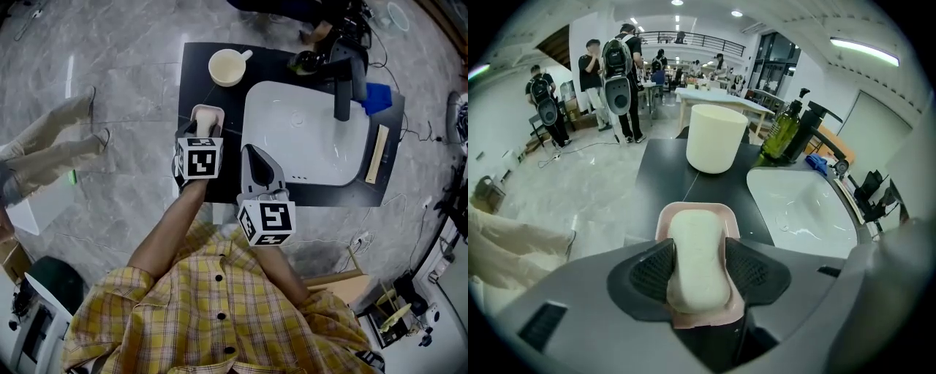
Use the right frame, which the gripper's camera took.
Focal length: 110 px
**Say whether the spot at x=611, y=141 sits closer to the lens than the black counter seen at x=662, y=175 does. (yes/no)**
no

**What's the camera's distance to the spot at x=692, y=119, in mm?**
Its depth is about 142 mm.

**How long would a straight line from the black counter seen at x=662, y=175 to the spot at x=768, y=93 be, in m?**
Roughly 4.294 m.

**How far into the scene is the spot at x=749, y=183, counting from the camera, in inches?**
Maybe 7.7 in.

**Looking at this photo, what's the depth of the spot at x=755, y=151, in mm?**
The depth is 283 mm.

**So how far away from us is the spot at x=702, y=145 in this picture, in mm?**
Somewhere near 156 mm.

